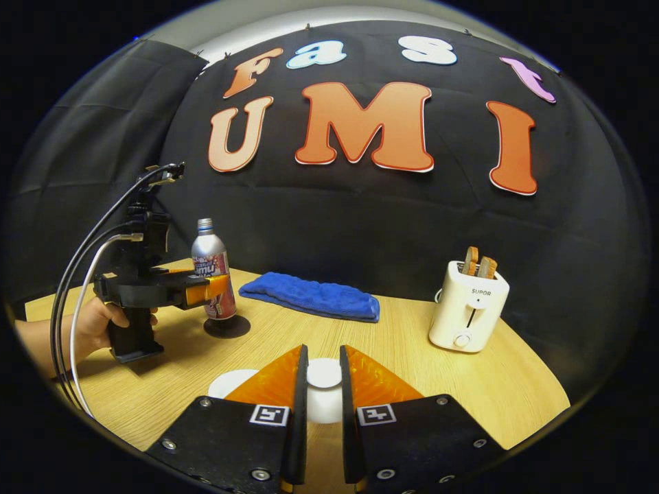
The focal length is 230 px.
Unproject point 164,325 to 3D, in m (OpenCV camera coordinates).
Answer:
(-0.340, 0.183, 0.329)

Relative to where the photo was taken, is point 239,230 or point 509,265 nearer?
point 509,265

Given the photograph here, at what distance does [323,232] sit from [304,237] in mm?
61

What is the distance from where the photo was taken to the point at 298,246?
0.640m

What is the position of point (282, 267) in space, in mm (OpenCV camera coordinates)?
(-148, 75, 678)

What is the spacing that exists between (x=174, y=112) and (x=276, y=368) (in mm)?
1375

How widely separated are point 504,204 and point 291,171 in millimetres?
579

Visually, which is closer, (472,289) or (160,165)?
(472,289)

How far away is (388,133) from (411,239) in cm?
31.2

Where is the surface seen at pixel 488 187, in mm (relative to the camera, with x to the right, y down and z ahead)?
(376, -161, 399)

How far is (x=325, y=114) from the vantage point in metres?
0.518

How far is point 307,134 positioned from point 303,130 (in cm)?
2.7

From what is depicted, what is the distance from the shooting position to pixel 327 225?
59.5 centimetres

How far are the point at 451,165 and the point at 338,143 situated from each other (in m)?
0.297

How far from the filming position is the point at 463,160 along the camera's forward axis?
0.410 metres

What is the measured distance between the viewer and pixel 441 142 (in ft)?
1.379

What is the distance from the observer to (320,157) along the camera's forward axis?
55.5 cm

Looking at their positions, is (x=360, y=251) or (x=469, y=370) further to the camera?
(x=360, y=251)

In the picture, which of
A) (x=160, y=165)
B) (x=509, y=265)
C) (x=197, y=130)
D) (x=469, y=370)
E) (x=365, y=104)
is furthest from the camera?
(x=160, y=165)

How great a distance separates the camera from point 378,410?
6.4 cm

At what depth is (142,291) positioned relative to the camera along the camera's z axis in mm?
161

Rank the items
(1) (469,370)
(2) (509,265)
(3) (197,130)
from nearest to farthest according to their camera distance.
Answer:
(1) (469,370) < (2) (509,265) < (3) (197,130)

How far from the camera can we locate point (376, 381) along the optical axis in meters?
0.096
